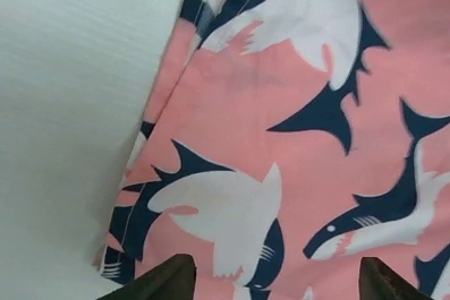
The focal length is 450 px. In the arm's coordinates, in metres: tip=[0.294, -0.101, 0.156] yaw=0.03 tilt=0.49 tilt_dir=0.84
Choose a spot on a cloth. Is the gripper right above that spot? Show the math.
Cloth: at (398, 101)
Going straight down, the gripper lands at: (200, 128)
Offset right in the picture ~ 0.130 m
Offset up in the picture ~ 0.005 m
Picture right, in the arm's axes = (cos(yaw), sin(yaw)) = (cos(0.03), sin(0.03)) = (1.000, 0.030)
Picture up, in the arm's axes = (-sin(yaw), cos(yaw)) = (-0.030, 1.000)
Move = offset right * picture right + offset up * picture up = 0.130 * (1.000, 0.030) + 0.005 * (-0.030, 1.000) = (0.130, 0.009) m
Target = tip + move = (0.294, -0.101) + (0.130, 0.009) = (0.424, -0.092) m
Distance to move = sqrt(0.130**2 + 0.009**2) = 0.130 m
Lined up (within 0.02 m)? 0.130 >= 0.02, so no
